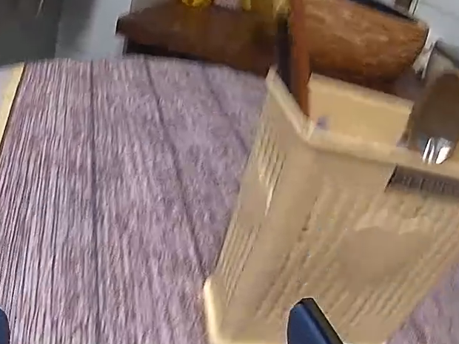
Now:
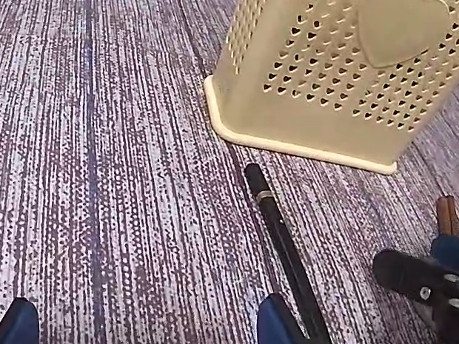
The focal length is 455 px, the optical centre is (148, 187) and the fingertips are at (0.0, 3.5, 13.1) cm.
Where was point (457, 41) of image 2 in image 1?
[439, 251]
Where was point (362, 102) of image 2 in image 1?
[349, 308]
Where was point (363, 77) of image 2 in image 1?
[350, 290]
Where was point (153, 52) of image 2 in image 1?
[156, 257]
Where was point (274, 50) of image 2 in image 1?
[264, 281]
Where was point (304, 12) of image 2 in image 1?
[292, 250]
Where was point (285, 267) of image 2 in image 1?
out of view
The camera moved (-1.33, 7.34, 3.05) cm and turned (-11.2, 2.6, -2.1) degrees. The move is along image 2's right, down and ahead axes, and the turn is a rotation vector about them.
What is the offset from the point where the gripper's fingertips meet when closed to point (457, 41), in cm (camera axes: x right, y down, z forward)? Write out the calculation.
Same point in image 1: (439, 251)
Lens distortion: too large to triangulate
Depth by eye ≈ 19.0 cm
Right of the camera ≈ 16.2 cm
Down from the camera ≈ -7.7 cm
From the fingertips = (right, down, depth) - fingertips = (16.2, -7.7, 19.0) - (0.0, 3.5, 13.1) = (16.2, -11.2, 5.9) cm
Between the fingers? no
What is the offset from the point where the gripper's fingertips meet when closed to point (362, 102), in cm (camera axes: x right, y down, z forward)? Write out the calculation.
Same point in image 1: (349, 308)
Lens distortion: too large to triangulate
Depth by eye ≈ 22.4 cm
Right of the camera ≈ 11.6 cm
Down from the camera ≈ -4.6 cm
From the fingertips = (right, down, depth) - fingertips = (11.6, -4.6, 22.4) - (0.0, 3.5, 13.1) = (11.6, -8.1, 9.3) cm
Between the fingers? no
